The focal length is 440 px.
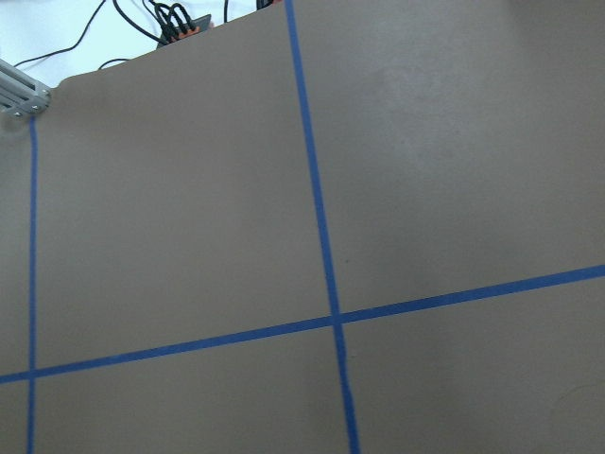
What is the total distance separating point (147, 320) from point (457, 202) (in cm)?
37.0

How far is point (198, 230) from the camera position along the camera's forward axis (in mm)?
517

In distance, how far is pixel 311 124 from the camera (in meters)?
0.503

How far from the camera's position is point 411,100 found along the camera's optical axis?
1.554 feet

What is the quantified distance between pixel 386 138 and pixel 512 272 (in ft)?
0.612

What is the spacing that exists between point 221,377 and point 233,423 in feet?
0.156

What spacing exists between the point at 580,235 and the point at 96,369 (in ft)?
1.771

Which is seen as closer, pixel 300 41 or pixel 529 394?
pixel 529 394

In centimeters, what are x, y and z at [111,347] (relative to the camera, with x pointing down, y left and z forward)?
(14.6, 22.9, 51.9)

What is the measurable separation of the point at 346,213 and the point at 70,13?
714 mm

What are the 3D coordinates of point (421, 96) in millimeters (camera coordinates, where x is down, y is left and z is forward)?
(-140, -128, 471)

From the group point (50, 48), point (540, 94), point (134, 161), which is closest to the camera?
point (540, 94)

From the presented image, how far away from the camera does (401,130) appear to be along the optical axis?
0.470 m

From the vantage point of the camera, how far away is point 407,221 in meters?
0.448

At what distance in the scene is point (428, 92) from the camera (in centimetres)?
47.0

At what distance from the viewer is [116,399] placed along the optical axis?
0.503 m

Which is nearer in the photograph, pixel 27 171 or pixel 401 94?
pixel 401 94

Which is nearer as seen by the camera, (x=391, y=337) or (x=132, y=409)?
(x=391, y=337)

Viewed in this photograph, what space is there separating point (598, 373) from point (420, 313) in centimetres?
15.6

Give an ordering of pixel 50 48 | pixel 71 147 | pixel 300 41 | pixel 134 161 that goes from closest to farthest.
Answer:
pixel 300 41 < pixel 134 161 < pixel 71 147 < pixel 50 48

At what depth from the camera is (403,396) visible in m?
0.415

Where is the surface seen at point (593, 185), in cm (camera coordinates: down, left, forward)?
(-3.7, -27.1, 40.5)

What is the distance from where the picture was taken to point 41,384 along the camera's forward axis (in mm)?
537
